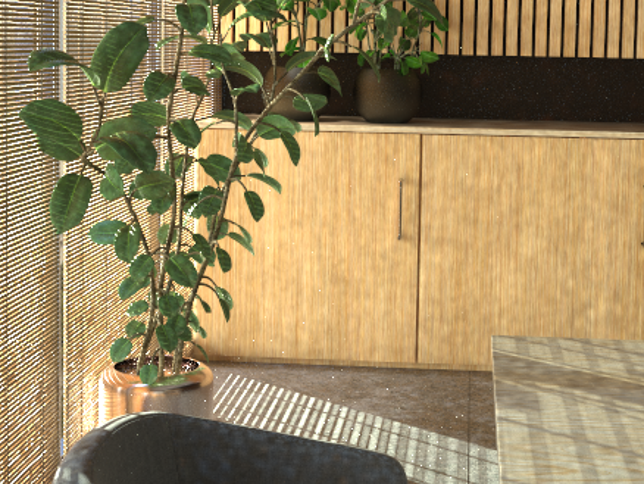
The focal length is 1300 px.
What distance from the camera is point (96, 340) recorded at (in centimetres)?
515

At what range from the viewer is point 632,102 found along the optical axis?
7.31 metres

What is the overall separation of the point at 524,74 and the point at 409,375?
1.89 meters

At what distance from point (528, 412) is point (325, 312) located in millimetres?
4102

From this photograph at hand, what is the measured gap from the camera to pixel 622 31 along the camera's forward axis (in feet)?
23.2

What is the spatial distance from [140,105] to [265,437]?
2.99 meters

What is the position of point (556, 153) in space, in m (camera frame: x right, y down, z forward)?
(1.20, -0.45, 6.61)

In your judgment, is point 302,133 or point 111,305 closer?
point 111,305

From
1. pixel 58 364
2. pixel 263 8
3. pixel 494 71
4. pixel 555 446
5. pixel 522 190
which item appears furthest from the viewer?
pixel 494 71

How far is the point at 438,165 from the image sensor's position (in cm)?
668

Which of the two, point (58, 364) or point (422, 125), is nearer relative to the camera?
point (58, 364)

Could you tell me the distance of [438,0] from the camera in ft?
23.5

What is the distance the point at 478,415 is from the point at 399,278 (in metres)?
1.02

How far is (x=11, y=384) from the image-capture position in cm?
421

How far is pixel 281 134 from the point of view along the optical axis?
190 inches

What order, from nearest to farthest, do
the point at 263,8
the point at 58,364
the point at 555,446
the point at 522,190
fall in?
1. the point at 555,446
2. the point at 58,364
3. the point at 263,8
4. the point at 522,190

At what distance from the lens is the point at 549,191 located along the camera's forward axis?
664 cm

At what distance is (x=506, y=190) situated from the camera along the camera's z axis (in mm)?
6666

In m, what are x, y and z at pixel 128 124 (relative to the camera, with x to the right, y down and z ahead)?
(-0.62, -0.38, 4.21)

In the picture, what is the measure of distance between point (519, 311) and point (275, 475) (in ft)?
13.5

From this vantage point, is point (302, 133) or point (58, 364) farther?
point (302, 133)

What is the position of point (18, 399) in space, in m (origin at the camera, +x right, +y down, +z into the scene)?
(-0.97, 0.50, 4.28)

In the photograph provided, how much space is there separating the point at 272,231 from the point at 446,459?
187 centimetres
